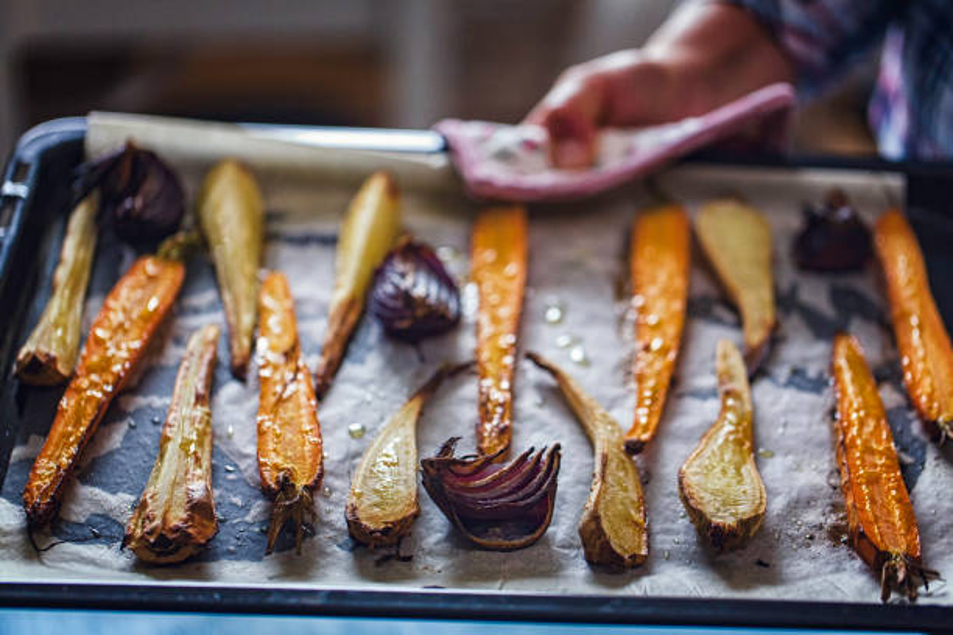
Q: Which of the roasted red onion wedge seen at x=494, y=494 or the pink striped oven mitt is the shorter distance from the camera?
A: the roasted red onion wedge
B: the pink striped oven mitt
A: A
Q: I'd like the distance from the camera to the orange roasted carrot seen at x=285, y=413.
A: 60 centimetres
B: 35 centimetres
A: A
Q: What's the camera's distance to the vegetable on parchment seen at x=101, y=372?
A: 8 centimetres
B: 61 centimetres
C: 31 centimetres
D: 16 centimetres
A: B
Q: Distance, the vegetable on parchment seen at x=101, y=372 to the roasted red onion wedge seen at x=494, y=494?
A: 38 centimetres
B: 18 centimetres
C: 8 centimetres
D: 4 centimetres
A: B
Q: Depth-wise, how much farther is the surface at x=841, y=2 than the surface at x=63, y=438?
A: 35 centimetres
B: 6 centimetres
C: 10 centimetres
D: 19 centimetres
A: D
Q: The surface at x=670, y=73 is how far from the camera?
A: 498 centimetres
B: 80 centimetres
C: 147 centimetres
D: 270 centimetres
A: B
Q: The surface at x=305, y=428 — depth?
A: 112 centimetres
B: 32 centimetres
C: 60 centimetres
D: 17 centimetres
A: C
